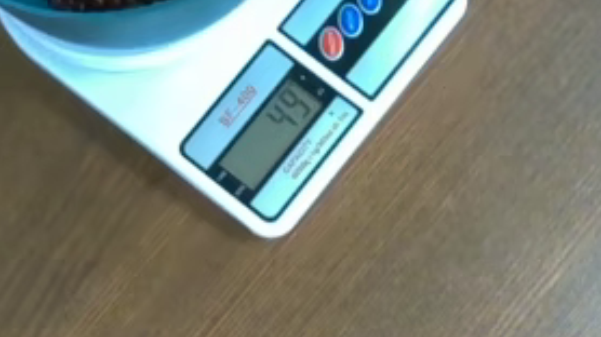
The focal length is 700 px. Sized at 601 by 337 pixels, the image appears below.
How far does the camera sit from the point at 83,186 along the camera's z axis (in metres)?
0.33

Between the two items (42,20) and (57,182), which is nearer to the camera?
(42,20)

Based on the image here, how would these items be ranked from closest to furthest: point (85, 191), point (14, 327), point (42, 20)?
1. point (42, 20)
2. point (14, 327)
3. point (85, 191)

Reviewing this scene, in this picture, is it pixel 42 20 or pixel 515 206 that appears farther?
pixel 515 206

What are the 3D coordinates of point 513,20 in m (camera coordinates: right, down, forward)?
(0.100, -0.070, 0.362)

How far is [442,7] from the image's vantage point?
34.6cm

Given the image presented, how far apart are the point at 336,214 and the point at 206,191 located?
0.203ft

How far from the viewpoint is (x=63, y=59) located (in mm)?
324

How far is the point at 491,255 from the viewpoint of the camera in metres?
0.33

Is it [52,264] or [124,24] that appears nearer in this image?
[124,24]

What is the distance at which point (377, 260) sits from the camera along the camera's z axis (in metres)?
0.33

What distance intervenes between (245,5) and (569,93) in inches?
6.18

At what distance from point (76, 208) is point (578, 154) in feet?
0.77

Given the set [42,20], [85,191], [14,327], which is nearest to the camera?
[42,20]

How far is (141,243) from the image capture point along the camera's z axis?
326 mm

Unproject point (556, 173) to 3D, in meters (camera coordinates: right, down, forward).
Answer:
(0.115, 0.003, 0.340)

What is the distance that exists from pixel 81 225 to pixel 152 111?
0.216 ft

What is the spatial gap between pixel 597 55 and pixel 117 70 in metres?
0.23

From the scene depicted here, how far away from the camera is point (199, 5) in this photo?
0.27 m

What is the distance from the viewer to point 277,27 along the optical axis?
1.101 ft

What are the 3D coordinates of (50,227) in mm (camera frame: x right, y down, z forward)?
(-121, 28, 328)

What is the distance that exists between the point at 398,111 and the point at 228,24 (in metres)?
0.09

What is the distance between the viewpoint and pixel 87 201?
1.090 ft
